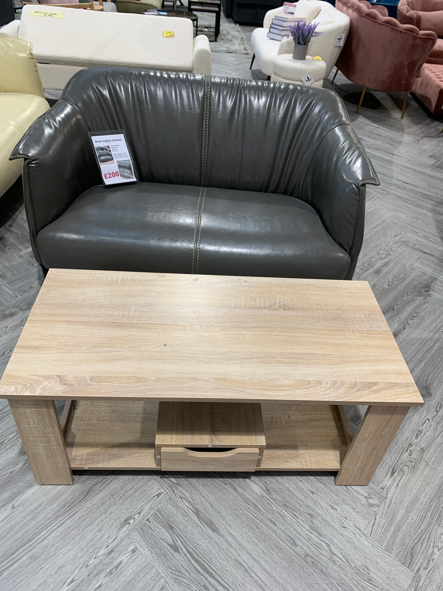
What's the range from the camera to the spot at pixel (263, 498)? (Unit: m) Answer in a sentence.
That's 1.55m.

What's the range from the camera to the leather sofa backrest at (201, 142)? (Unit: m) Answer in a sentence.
That's 2.04m.

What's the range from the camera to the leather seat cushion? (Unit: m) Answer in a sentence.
That's 1.79m.

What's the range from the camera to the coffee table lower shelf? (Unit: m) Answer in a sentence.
That's 1.59m.

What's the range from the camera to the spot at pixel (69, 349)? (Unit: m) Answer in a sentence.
That's 1.37m.

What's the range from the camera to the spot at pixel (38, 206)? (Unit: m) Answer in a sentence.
That's 1.77m.

